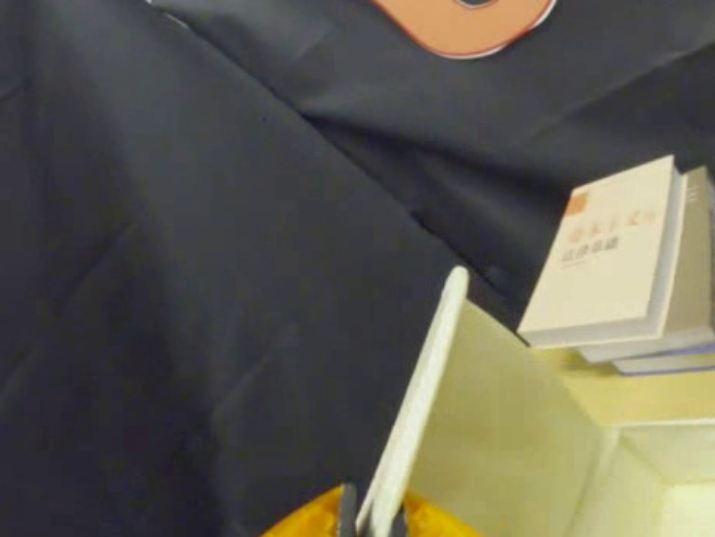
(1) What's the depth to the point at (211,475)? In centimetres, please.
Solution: 76.8 centimetres
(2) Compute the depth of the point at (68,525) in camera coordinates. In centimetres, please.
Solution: 63.1 centimetres
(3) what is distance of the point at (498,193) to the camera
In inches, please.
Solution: 35.1 inches
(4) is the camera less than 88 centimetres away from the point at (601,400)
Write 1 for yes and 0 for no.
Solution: 1
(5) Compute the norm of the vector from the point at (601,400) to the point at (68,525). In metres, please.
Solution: 0.841 metres
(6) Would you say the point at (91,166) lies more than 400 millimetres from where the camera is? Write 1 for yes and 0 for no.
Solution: 1
